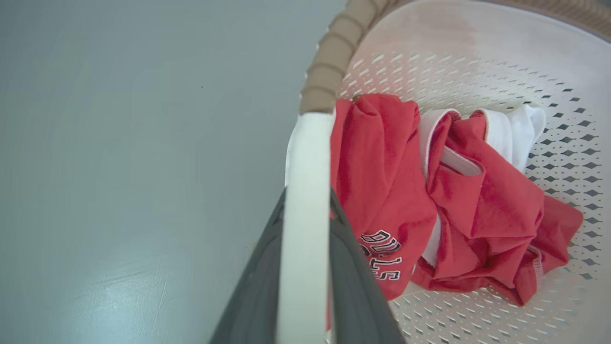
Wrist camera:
- the point at (230, 213) depth estimate (centimetres): 20
- the point at (245, 73) camera distance (centimetres): 20
- the point at (393, 125) depth (centimetres): 15
- the point at (168, 171)–the point at (230, 213) distance (centimetres): 6
- depth reading for the point at (513, 109) (centimetres): 19
